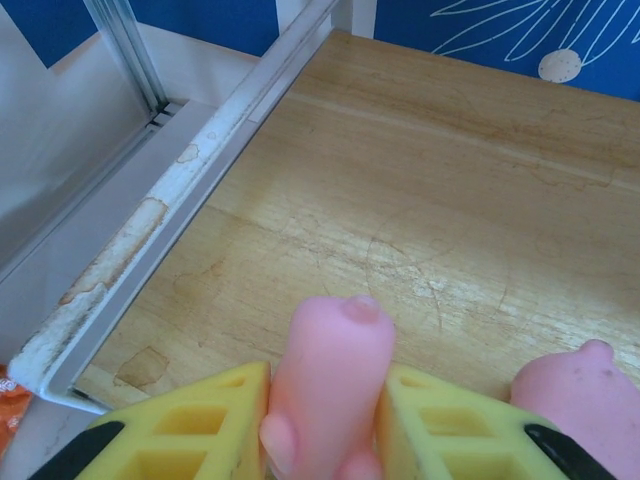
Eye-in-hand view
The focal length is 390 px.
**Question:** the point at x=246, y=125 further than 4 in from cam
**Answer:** Yes.

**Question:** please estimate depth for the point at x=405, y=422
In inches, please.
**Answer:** Depth: 2.5 in.

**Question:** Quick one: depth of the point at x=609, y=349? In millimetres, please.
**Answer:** 97 mm or so.

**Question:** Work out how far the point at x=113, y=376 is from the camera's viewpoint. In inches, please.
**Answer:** Its depth is about 4.6 in.

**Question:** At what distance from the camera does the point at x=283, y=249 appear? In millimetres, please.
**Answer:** That's 138 mm.

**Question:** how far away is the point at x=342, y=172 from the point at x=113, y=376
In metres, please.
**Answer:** Somewhere around 0.105 m.

